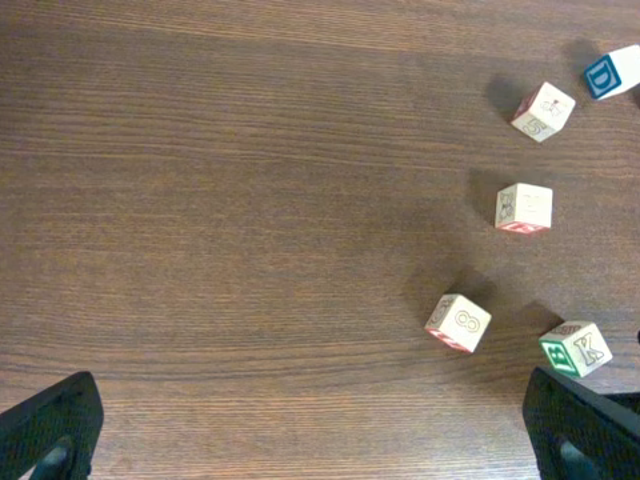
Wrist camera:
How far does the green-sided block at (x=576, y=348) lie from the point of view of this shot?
31.7 centimetres
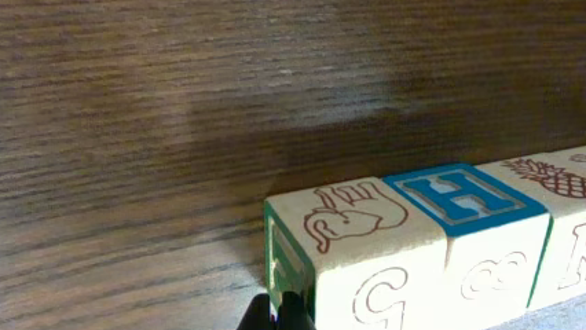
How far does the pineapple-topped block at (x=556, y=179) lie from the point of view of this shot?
12.0 centimetres
